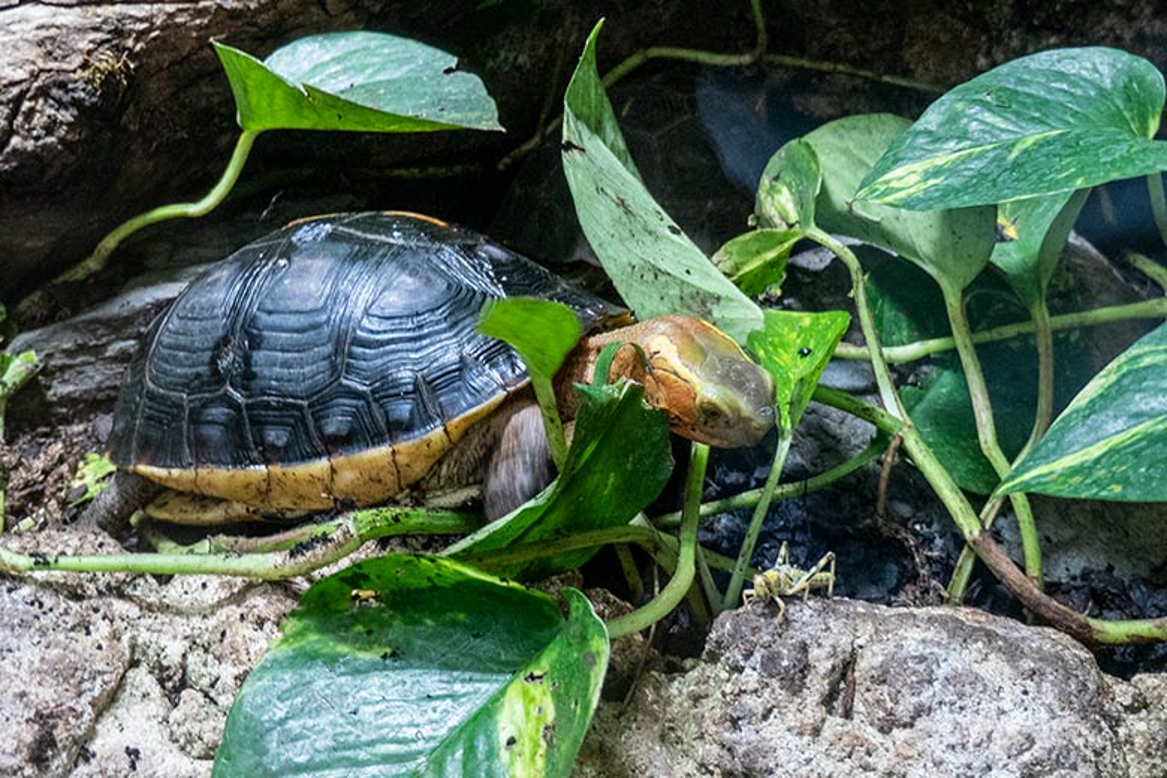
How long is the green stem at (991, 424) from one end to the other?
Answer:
9.9 cm
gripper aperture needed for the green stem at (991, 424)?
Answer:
0.5 cm
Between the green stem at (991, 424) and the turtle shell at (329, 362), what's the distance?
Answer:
21.3 cm
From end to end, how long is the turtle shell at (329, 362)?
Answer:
15.7 cm
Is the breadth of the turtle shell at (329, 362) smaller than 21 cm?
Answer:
yes
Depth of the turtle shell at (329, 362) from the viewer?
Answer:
47.4 cm
